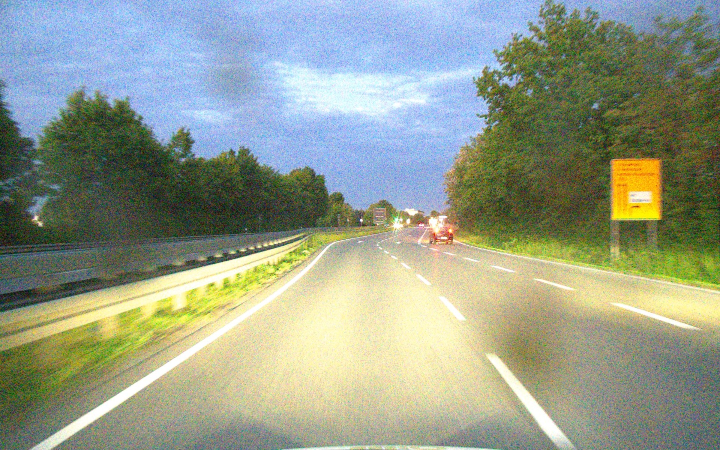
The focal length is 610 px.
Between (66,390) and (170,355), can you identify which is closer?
(66,390)

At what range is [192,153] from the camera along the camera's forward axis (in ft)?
198

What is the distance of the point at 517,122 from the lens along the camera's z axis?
4939 cm

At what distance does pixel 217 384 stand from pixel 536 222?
45.5m

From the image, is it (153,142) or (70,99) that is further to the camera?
(153,142)

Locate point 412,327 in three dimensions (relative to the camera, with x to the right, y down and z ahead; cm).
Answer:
(72, 157, 939)

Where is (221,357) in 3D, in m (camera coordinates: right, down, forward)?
(-1.68, 1.51, 7.03)

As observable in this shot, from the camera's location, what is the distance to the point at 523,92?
41692mm

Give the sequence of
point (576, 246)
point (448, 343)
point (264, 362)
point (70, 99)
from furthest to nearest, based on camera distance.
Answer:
point (70, 99)
point (576, 246)
point (448, 343)
point (264, 362)

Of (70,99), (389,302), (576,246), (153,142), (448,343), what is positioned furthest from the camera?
(153,142)

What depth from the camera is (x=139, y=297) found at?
25.1ft

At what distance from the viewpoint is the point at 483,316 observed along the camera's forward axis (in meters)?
10.8

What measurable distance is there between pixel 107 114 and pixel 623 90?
34208 millimetres

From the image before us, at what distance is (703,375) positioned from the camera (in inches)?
261

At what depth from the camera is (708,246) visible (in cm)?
2405

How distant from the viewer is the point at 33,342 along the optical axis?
528cm

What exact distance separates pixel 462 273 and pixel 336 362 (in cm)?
1450

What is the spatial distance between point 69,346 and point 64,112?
37.8 meters

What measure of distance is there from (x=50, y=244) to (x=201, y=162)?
29815mm

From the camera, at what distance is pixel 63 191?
39.8 m

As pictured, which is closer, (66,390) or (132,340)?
(66,390)

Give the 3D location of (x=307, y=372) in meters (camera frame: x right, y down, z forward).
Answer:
(-0.62, 1.55, 6.49)

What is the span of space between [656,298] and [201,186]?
168 ft
